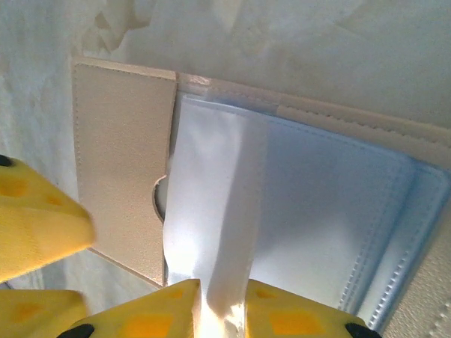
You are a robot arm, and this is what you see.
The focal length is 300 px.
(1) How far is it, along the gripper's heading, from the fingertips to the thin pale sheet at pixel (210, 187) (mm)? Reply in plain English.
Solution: Ignoring sideways offset, the thin pale sheet at pixel (210, 187) is ahead of the fingertips along the gripper's pointing direction by 26 millimeters.
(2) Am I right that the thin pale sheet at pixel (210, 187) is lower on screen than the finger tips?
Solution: No.
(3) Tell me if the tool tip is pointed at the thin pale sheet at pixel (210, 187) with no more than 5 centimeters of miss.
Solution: Yes
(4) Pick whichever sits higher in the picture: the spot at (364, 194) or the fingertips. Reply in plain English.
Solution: The spot at (364, 194) is higher in the picture.
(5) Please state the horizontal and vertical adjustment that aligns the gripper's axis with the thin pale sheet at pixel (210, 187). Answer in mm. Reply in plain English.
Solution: In the gripper's frame, pointing the fingers straight at the thin pale sheet at pixel (210, 187) calls for a shift of 3 millimeters to the left and 25 millimeters up.
